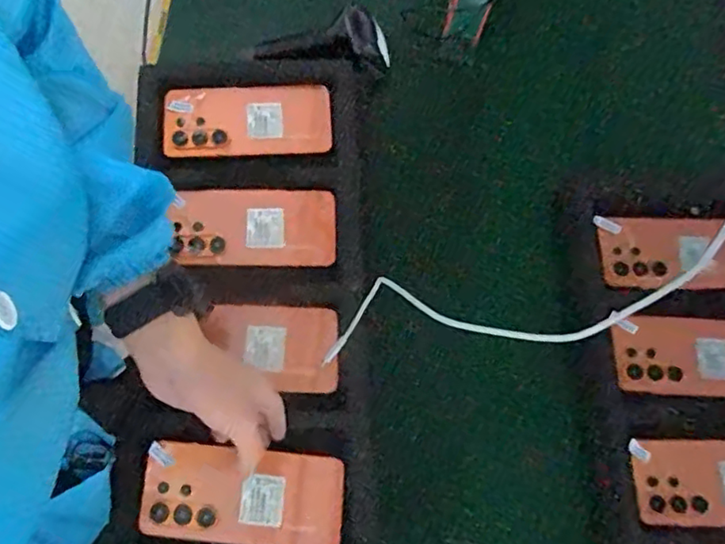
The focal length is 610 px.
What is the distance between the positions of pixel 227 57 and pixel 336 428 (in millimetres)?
397

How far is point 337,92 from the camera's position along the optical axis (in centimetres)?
61.7

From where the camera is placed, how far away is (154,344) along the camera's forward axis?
40.5 centimetres

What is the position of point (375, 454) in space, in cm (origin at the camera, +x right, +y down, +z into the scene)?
(0.6, 16.1, 54.6)

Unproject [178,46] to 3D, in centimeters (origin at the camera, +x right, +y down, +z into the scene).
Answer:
(-20.2, -24.4, 62.3)

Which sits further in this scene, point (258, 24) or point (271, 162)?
point (258, 24)

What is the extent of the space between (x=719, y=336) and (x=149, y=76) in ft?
2.084

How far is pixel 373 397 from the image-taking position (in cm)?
54.3

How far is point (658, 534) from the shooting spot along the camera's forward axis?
63.1cm

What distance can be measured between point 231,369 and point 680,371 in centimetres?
47.4

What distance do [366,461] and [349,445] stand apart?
0.071 feet

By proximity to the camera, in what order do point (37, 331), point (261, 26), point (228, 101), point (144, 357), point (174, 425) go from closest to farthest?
point (37, 331) → point (144, 357) → point (174, 425) → point (228, 101) → point (261, 26)

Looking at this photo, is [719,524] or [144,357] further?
[719,524]

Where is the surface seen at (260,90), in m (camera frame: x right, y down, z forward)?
(-0.108, -0.186, 0.602)

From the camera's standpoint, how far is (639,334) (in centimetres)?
67.3

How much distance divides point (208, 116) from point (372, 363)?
29.2 cm

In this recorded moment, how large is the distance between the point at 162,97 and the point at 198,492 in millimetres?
382

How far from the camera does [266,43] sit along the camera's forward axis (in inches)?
25.45

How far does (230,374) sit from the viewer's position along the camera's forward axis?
0.427 metres

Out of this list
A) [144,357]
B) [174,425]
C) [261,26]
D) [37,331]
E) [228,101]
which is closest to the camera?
[37,331]

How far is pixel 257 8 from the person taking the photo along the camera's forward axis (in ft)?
2.212

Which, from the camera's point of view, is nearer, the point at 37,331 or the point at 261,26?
the point at 37,331

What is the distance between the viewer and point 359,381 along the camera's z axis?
0.542 m
